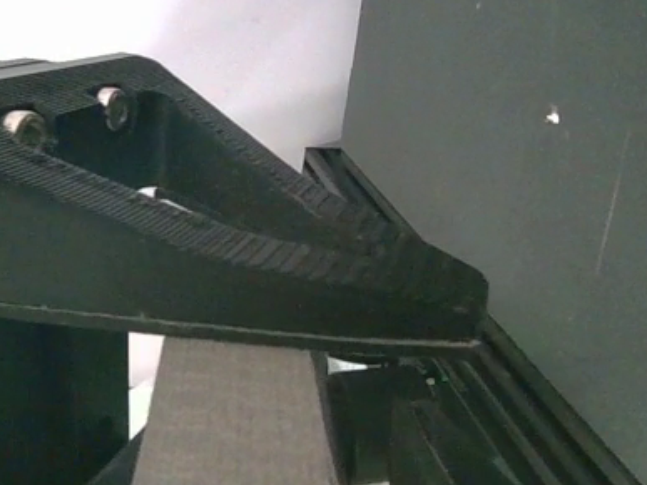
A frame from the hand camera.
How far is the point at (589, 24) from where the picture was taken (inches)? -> 10.8 inches
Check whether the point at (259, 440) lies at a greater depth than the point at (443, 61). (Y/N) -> N
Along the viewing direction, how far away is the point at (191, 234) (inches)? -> 3.2 inches
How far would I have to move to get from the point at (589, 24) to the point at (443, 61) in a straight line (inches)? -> 4.8 inches
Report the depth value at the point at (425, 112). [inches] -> 16.2 inches
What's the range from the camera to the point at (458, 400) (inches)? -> 14.3 inches
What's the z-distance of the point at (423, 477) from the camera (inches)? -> 3.1 inches
